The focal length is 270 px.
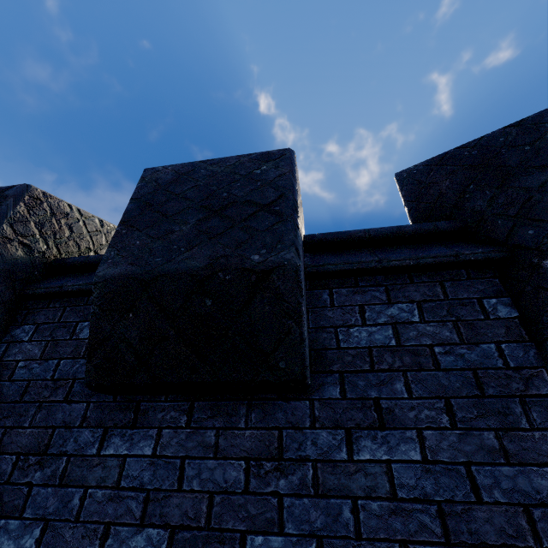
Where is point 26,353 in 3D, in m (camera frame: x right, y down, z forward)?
(-1.94, 0.62, 2.15)

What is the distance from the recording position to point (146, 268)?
5.75ft

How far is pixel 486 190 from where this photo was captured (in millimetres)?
2123

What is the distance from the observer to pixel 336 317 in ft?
6.21

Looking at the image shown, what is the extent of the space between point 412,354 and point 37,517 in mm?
2346

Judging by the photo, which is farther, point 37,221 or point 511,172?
point 37,221

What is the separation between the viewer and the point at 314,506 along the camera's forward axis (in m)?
1.37

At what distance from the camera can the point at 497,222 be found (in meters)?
1.98

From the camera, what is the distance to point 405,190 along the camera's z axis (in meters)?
2.80

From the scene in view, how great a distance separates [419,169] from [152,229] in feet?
8.38

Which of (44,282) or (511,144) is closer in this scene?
(511,144)

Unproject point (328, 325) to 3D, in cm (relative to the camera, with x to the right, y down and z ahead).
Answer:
(37, 35, 187)

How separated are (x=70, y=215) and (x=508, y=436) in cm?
405

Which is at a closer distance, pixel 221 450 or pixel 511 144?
pixel 221 450

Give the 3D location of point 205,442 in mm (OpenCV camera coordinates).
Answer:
(-403, 984, 1603)

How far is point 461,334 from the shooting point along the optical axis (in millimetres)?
1698

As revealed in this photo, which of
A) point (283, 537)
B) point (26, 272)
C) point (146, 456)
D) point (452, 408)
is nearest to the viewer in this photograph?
point (283, 537)

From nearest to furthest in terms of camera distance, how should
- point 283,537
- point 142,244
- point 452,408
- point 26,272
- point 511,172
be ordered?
point 283,537
point 452,408
point 142,244
point 511,172
point 26,272

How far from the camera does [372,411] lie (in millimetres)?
1550

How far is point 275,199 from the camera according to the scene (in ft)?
6.29

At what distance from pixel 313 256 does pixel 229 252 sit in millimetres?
800

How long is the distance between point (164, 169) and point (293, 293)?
65.0 inches

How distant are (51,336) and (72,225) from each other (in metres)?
1.38
